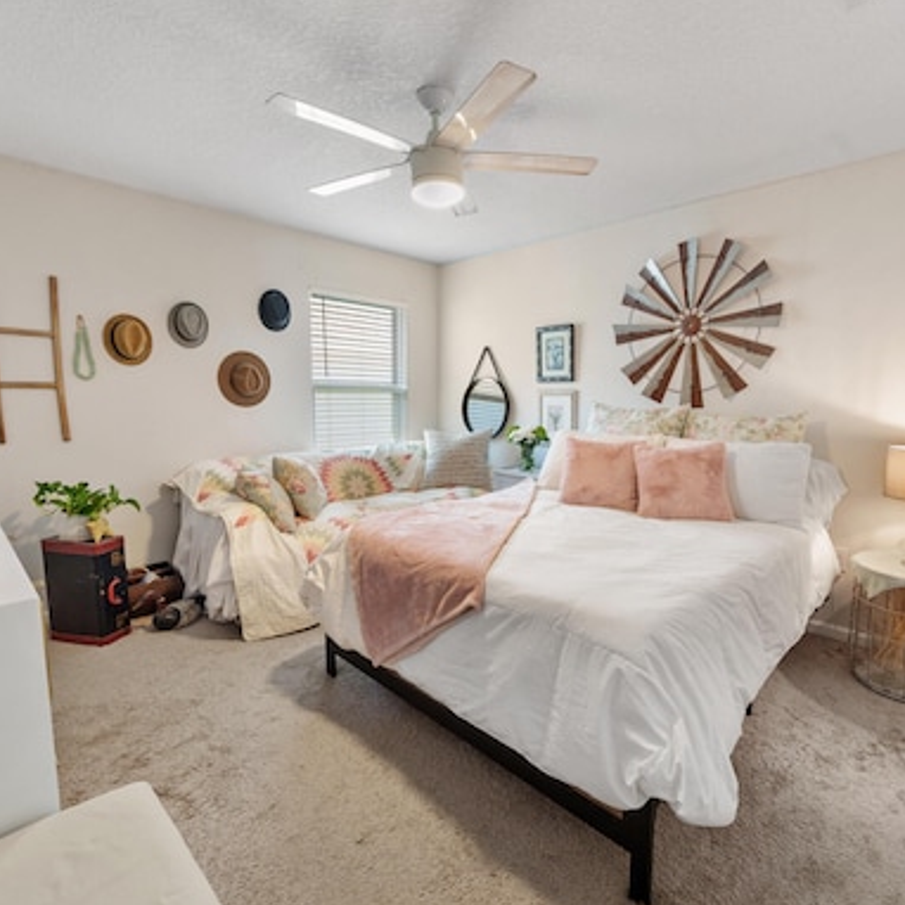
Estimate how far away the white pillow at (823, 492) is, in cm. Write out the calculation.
Endpoints: (830, 461), (822, 525)
Actual size ≈ 31.5 cm
Apparent size = √((830 − 822)² + (525 − 461)²) = 64 px
Focal length ≈ 540 px
Depth = focal length × actual size ÷ apparent size = 540 × 31.5 ÷ 64 = 265.8 cm
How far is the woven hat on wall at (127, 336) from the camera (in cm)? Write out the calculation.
Endpoints: (127, 313), (128, 366)
Actual size ≈ 30.9 cm
Apparent size = √((128 − 127)² + (366 − 313)²) = 53 px
Depth = focal length × actual size ÷ apparent size = 540 × 30.9 ÷ 53 = 314.8 cm
